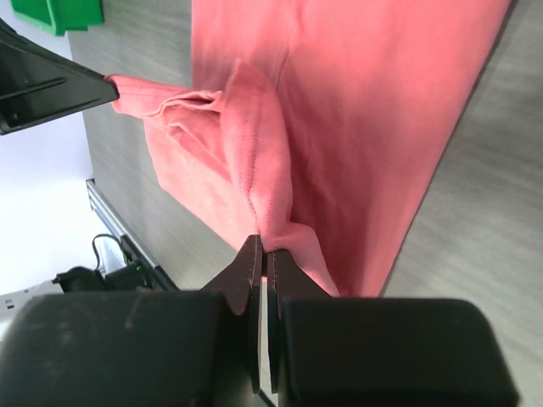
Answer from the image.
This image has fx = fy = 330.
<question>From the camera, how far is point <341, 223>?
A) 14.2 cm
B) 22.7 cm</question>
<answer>B</answer>
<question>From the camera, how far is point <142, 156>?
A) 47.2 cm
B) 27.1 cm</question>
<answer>A</answer>
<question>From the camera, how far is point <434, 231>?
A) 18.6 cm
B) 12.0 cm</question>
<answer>A</answer>
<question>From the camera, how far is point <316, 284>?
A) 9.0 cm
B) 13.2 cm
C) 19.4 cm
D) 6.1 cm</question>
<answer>A</answer>
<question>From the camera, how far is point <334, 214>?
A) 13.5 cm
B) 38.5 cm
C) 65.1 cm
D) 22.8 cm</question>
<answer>D</answer>
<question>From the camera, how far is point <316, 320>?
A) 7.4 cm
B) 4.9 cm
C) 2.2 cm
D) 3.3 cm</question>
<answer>D</answer>
